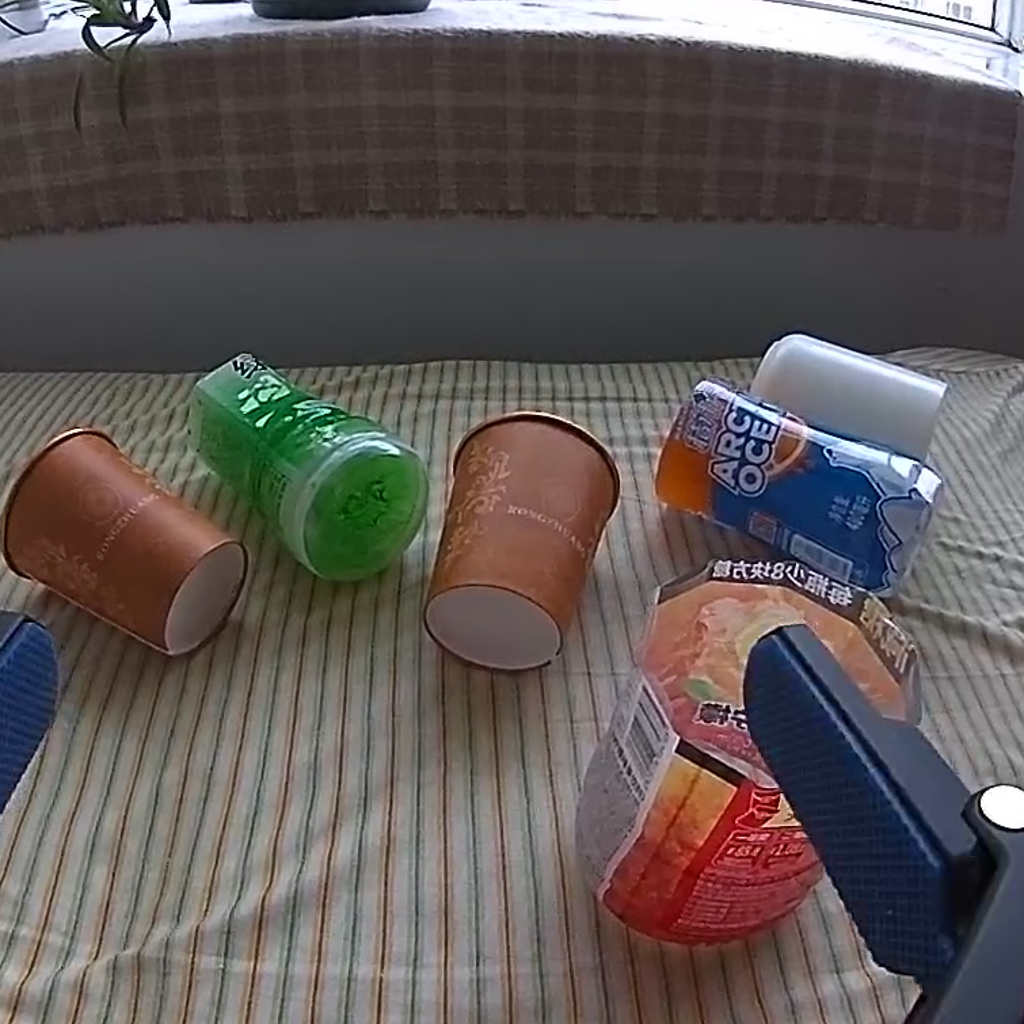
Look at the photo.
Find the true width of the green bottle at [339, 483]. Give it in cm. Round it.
6cm
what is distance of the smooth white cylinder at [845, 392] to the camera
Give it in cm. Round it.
35cm
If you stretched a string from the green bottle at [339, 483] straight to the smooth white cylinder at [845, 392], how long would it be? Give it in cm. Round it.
24cm
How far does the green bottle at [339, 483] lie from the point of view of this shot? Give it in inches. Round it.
13in
